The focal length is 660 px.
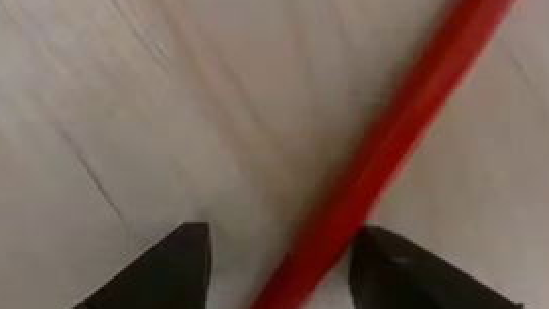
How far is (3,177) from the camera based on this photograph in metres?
0.083

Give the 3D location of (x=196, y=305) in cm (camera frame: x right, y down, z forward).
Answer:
(-1.0, 1.9, 8.2)

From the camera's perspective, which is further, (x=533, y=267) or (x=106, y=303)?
(x=533, y=267)

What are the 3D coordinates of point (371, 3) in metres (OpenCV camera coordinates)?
(0.012, -0.019, 0.083)

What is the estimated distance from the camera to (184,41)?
3.21 inches

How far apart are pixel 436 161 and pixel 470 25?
18 millimetres

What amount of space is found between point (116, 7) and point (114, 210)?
0.026m

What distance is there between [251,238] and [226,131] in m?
0.015

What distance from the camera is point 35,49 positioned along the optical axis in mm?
80

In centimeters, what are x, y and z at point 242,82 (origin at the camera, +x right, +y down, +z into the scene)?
(-0.4, -0.9, 8.4)

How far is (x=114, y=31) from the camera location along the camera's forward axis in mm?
80

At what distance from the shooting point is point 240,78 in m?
0.083

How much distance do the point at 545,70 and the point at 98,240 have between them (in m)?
0.063

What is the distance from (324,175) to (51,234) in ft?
0.121

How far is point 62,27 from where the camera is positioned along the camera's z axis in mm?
79

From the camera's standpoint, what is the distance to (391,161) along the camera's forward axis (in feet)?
0.287

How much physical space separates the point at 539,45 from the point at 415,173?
0.023 meters

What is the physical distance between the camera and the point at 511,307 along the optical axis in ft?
0.248

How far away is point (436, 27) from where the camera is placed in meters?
0.085
